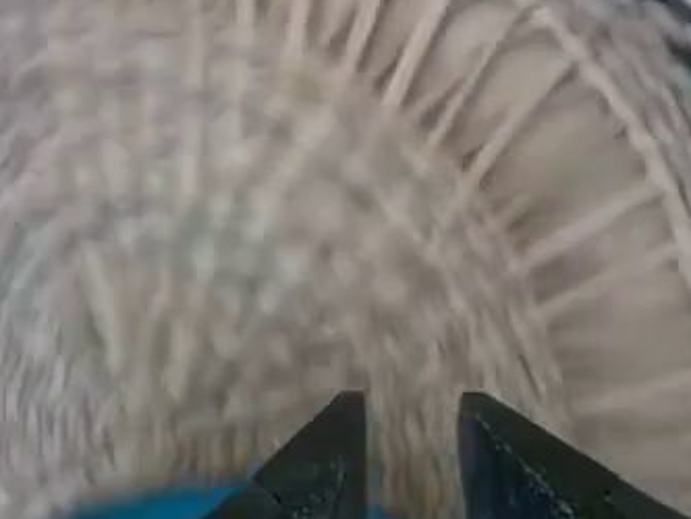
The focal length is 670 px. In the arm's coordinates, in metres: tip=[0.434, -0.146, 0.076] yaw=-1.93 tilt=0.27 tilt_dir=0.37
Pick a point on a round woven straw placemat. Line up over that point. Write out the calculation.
Round woven straw placemat: pixel (142, 181)
Going straight down, the gripper lands at: (440, 337)
Gap right in the picture: about -0.076 m
Gap up in the picture: about 0.041 m
Picture right, in the arm's axes = (cos(yaw), sin(yaw)) = (cos(-1.93), sin(-1.93)) = (-0.352, -0.936)
Picture up, in the arm's axes = (-sin(yaw), cos(yaw)) = (0.936, -0.352)
Move = gap right * picture right + gap up * picture up = -0.076 * (-0.352, -0.936) + 0.041 * (0.936, -0.352) = (0.065, 0.057) m
New position = tip + move = (0.434, -0.146) + (0.065, 0.057) = (0.499, -0.089) m
Distance to move = sqrt(0.065^2 + 0.057^2) = 0.086 m
Lined up already (within 0.02 m)? 0.086 >= 0.02, so no
